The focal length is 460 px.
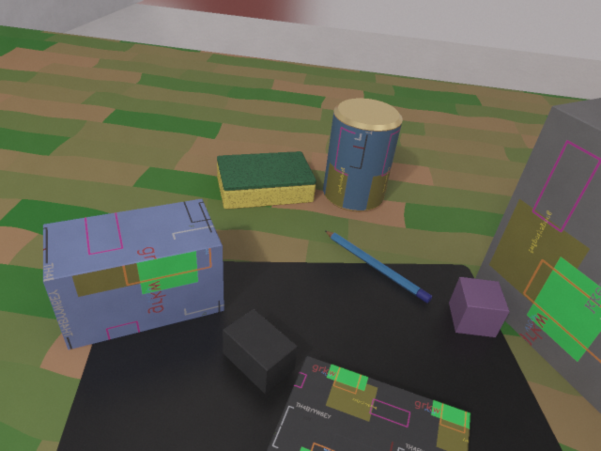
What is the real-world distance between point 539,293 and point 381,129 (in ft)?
0.695

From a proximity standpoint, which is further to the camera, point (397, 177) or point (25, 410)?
point (397, 177)

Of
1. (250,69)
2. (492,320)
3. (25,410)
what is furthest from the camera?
(250,69)

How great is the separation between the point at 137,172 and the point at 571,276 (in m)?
0.468

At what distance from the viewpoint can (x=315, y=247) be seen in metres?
0.484

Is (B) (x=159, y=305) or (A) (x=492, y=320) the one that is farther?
(A) (x=492, y=320)

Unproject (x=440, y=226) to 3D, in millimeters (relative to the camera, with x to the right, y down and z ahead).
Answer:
(160, 2, 531)

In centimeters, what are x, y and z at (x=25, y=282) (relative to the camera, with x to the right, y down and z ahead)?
(-24.4, 5.0, 41.3)

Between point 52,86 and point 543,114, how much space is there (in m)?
0.823

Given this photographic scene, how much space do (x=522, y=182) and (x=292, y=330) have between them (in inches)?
8.83

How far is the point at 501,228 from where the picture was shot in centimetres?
40.4

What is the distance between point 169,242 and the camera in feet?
1.164

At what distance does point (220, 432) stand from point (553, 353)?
0.901ft

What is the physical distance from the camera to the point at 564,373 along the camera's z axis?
1.242 ft

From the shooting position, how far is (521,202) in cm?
38.0

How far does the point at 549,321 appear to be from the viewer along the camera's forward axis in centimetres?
38.0

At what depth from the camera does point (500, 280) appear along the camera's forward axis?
0.418 m

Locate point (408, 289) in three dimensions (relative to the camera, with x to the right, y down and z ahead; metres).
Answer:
(0.102, 0.061, 0.442)

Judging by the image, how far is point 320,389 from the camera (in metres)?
0.320

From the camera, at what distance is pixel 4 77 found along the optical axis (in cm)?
74.5

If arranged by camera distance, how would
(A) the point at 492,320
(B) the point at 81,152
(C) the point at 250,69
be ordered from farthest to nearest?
(C) the point at 250,69
(B) the point at 81,152
(A) the point at 492,320

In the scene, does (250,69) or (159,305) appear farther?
(250,69)

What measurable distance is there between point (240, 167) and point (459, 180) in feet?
0.952
